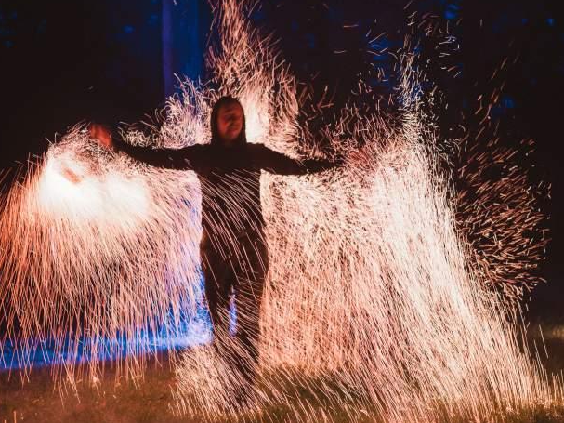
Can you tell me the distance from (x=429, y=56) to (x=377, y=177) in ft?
56.2

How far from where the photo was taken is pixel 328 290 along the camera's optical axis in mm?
8019

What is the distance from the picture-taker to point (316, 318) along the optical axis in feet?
26.9

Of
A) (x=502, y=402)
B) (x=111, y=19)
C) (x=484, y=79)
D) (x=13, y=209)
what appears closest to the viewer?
(x=502, y=402)

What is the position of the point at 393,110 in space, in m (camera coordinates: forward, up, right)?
(16.07, 1.70, 1.87)

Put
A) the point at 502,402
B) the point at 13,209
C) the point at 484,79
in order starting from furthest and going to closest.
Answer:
the point at 484,79 > the point at 13,209 > the point at 502,402

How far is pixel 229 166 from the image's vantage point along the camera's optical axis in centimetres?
755

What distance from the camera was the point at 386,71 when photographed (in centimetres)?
2198

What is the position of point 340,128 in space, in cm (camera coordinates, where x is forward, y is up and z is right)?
(1182, 102, 72)

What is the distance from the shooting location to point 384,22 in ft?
83.0

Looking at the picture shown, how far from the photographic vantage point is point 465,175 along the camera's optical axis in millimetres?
21440

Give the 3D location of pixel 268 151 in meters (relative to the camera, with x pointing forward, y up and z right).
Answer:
(7.65, 0.48, -0.11)

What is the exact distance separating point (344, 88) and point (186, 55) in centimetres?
1336

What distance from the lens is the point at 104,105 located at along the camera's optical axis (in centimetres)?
2719

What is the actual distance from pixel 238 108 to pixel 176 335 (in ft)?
9.14

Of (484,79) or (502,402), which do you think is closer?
(502,402)

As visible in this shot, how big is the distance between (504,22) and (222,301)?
21.1 metres

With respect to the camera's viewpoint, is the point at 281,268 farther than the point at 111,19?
No

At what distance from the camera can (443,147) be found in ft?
63.5

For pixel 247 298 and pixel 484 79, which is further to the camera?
pixel 484 79

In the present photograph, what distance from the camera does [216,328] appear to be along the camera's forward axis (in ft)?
24.6

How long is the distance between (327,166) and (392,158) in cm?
69

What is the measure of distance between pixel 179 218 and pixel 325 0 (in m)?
19.0
